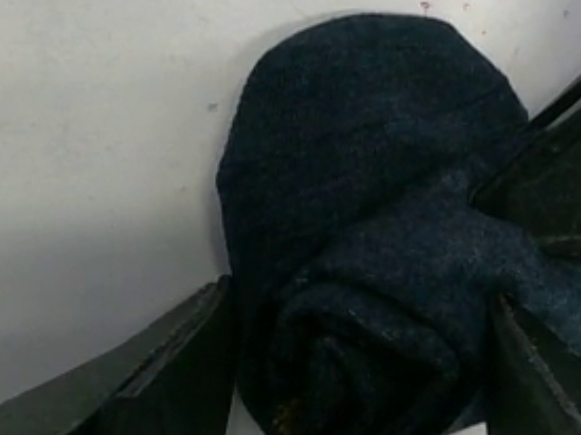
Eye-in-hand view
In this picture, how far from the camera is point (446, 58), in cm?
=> 17.2 cm
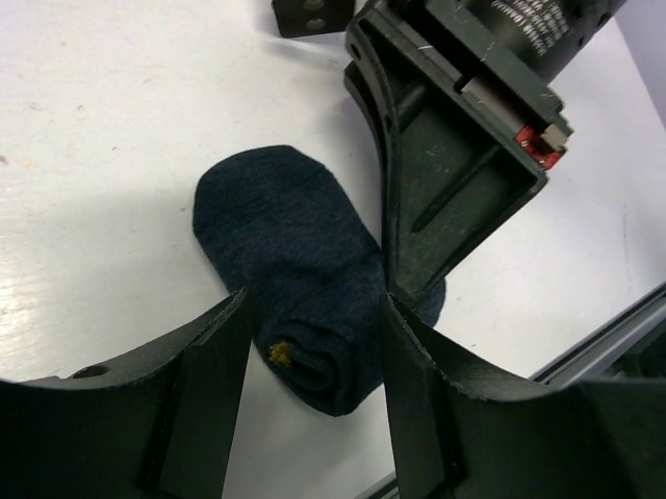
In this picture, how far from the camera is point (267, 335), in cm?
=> 16.5 cm
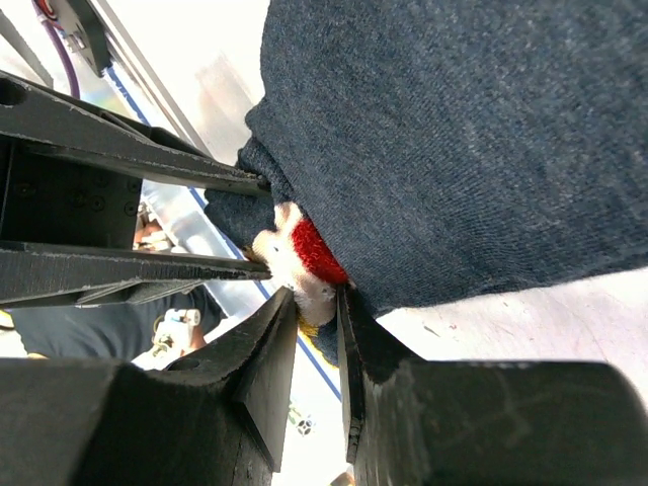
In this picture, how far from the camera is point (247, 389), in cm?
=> 7.5 cm
